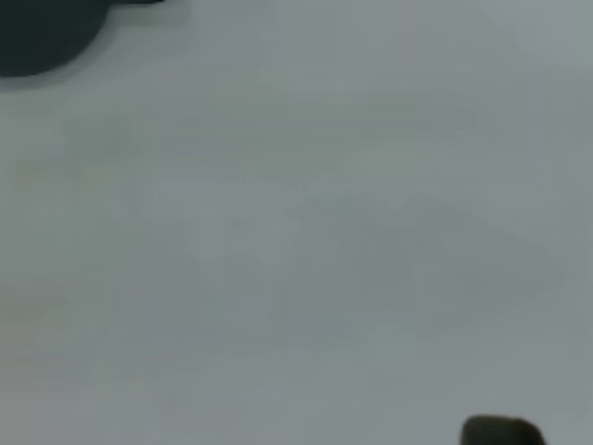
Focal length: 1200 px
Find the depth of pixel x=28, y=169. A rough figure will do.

approximately 551mm

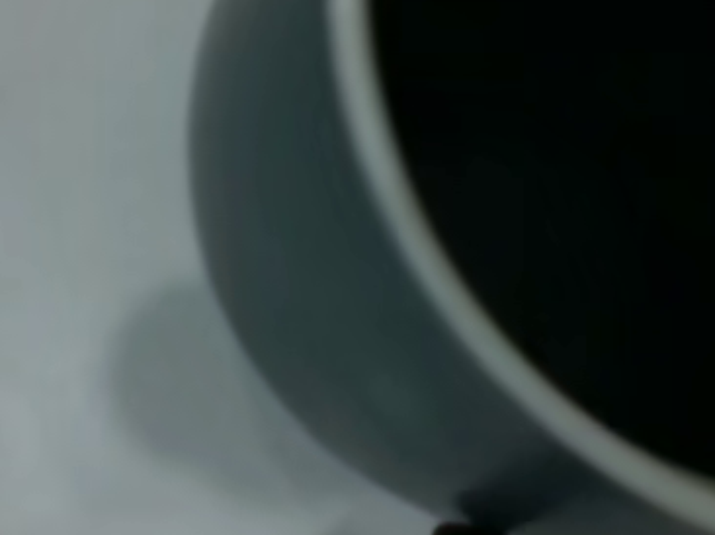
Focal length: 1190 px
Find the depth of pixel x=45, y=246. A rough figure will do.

approximately 182mm

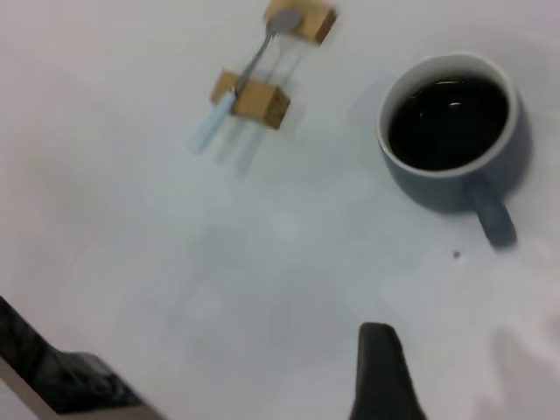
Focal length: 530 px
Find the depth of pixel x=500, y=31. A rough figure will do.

approximately 419mm

